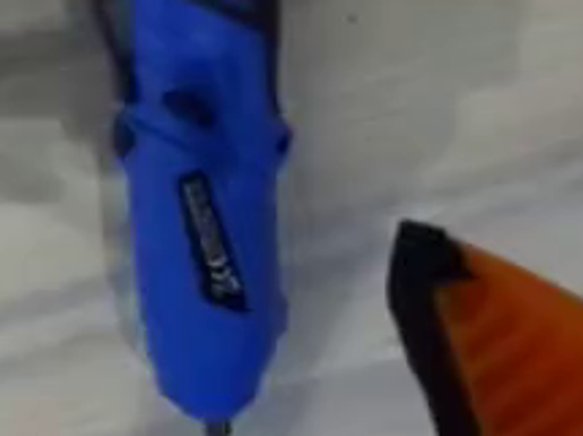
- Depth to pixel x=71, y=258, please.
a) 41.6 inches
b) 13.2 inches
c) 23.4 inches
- b
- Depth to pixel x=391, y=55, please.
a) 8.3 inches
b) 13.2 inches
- b
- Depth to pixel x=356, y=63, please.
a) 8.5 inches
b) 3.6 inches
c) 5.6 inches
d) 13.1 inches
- d
